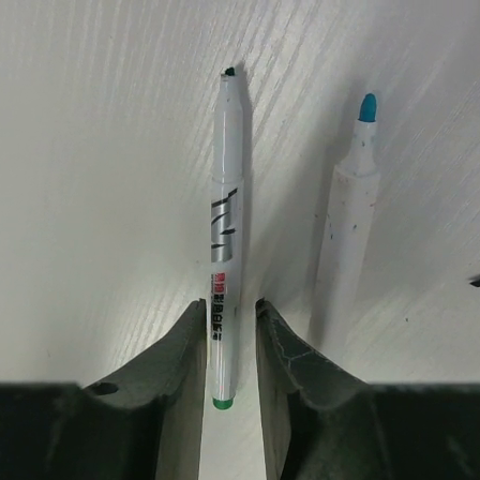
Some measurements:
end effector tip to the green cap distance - 4.9 cm
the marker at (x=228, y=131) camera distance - 12.3 cm
